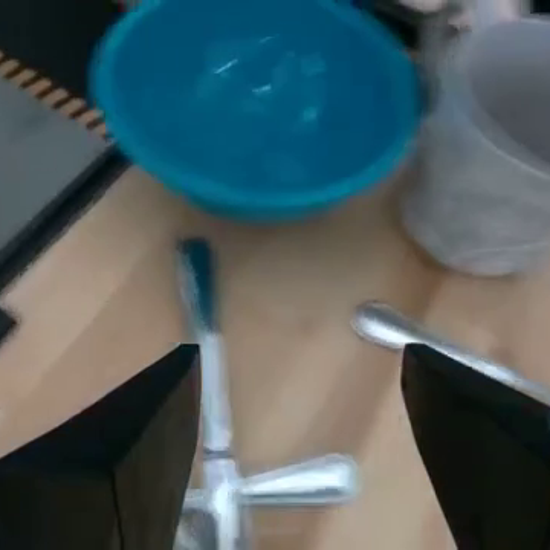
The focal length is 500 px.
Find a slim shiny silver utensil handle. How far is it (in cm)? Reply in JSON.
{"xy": [196, 257], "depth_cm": 24.8}
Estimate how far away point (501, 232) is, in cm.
22.8
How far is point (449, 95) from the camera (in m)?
0.212
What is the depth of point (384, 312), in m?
0.250
